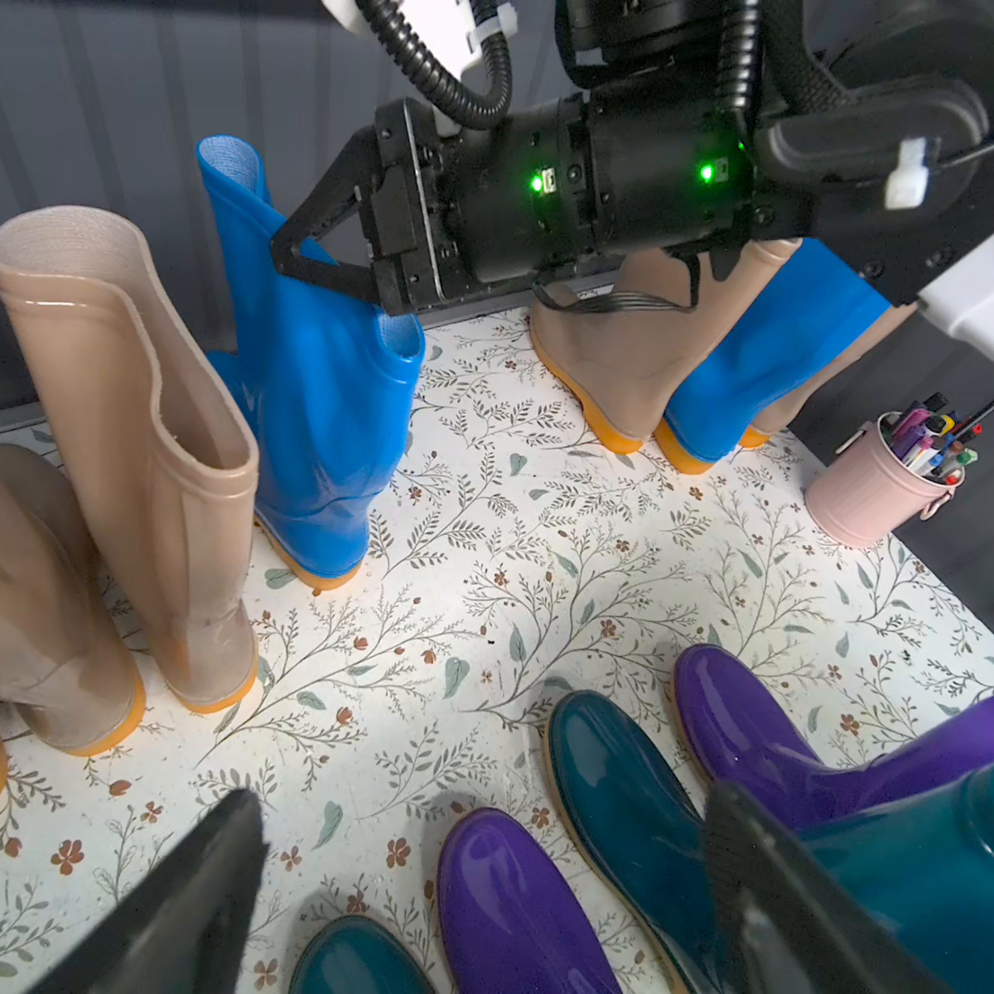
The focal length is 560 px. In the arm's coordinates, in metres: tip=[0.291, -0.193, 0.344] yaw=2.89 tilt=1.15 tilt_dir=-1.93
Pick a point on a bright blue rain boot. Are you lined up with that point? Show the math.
Bright blue rain boot: pixel (313, 386)
Where the gripper would land if lowered straight down: (366, 918)
Error right in the picture ≈ -0.065 m
Error up in the picture ≈ 0.210 m
Picture right, in the arm's axes = (cos(yaw), sin(yaw)) = (cos(2.89), sin(2.89)) = (-0.969, 0.249)
Picture up, in the arm's axes = (-sin(yaw), cos(yaw)) = (-0.249, -0.969)
Move = error right × picture right + error up × picture up = -0.065 × (-0.969, 0.249) + 0.210 × (-0.249, -0.969) = (0.011, -0.220) m
New position = tip + move = (0.291, -0.193) + (0.011, -0.220) = (0.302, -0.413) m
Length of the move = √(0.011² + (-0.220)²) = 0.220 m
Lined up (within 0.02 m)? 0.220 ≥ 0.02, so no
